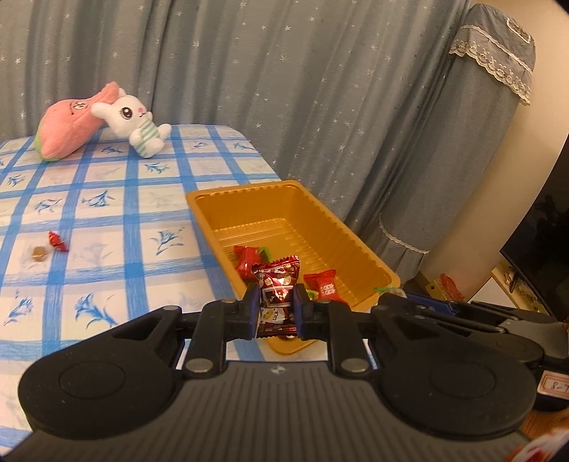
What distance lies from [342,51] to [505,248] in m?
1.111

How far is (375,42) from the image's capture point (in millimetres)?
844

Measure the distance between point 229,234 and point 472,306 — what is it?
353 millimetres

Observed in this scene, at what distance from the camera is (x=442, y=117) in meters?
0.932

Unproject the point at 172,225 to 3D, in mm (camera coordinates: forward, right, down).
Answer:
(405, -168, 1)

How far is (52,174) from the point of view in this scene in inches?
16.01

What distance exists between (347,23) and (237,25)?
43.8cm

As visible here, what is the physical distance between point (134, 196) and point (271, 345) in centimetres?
36.0

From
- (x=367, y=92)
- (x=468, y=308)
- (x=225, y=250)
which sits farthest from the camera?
(x=367, y=92)

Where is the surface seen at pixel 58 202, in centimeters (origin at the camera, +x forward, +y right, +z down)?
(35.5, -39.2, -4.0)

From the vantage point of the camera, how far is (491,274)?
3.013ft

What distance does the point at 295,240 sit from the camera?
0.457 m

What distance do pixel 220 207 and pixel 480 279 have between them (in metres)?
1.479

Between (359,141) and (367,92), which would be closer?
(367,92)

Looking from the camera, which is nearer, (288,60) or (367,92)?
(288,60)

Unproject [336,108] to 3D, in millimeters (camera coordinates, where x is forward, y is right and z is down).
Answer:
(1028, 248, -489)

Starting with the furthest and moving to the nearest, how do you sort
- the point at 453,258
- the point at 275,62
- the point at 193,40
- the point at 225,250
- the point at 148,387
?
the point at 453,258 → the point at 275,62 → the point at 193,40 → the point at 225,250 → the point at 148,387

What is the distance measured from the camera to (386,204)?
1358 mm

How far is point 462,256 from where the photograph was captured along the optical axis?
126.4 centimetres

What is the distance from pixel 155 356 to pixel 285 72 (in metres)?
0.915

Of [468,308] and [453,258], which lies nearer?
[468,308]

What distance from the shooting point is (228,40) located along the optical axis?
673 mm

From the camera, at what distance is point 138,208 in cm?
40.9
